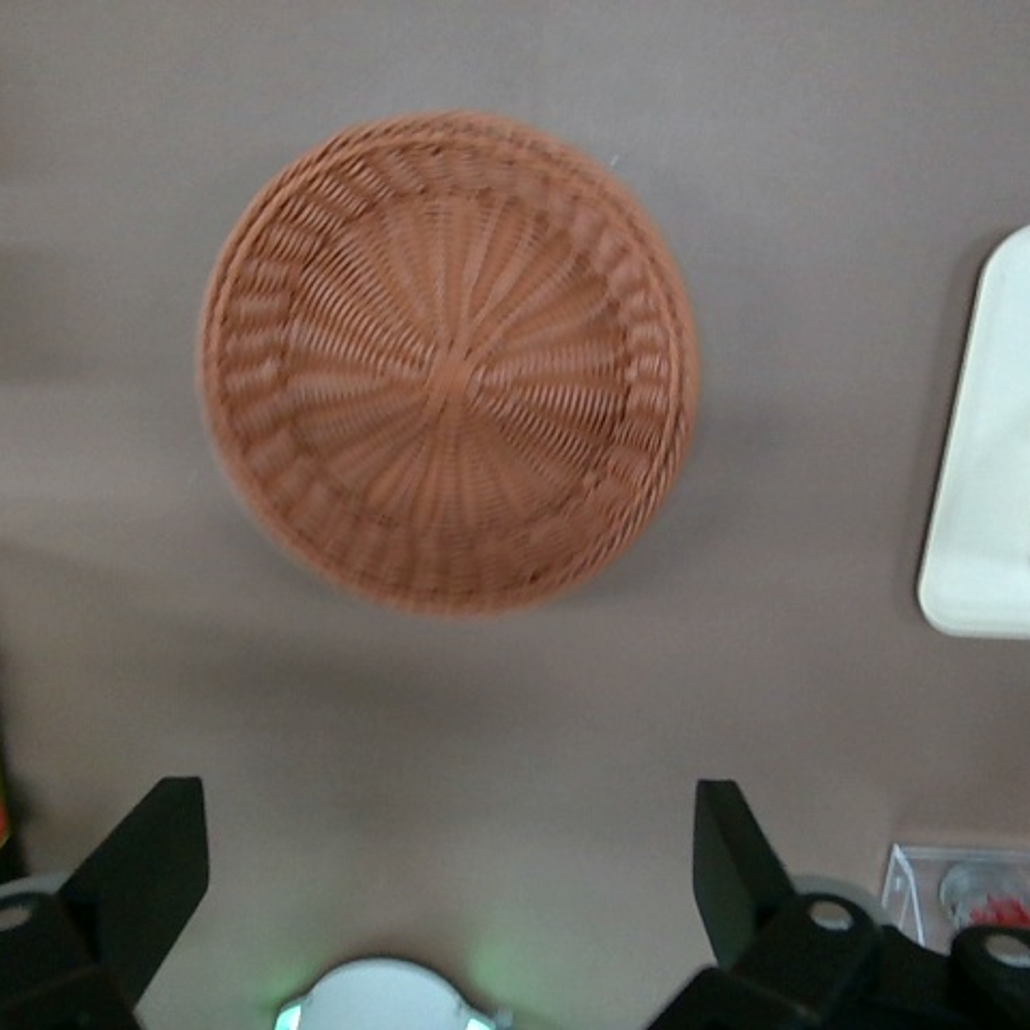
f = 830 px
[INFO] the basket at pixel (449, 365) breadth: 29.0 cm
